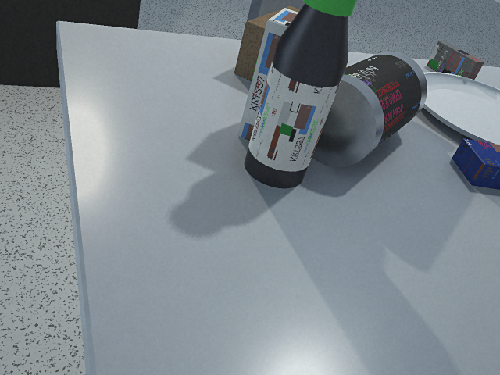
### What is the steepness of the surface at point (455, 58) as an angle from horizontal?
Roughly 90 degrees

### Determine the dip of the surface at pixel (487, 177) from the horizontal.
Roughly 90 degrees

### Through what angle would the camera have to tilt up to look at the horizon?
Roughly 36 degrees

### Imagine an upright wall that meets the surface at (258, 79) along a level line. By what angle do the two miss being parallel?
Roughly 0 degrees

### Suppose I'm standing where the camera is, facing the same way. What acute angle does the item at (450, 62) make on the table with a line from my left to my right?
Roughly 57 degrees

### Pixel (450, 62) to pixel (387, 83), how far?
Roughly 12 inches

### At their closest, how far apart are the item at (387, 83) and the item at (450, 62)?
Roughly 6 inches

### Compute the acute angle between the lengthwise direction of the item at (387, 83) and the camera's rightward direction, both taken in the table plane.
Roughly 53 degrees

